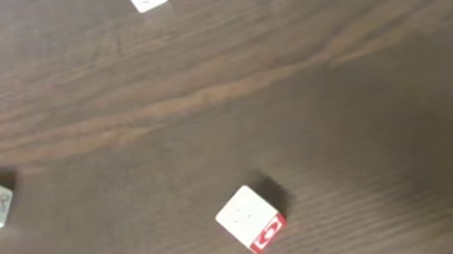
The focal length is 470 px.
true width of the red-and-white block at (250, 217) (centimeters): 3.7
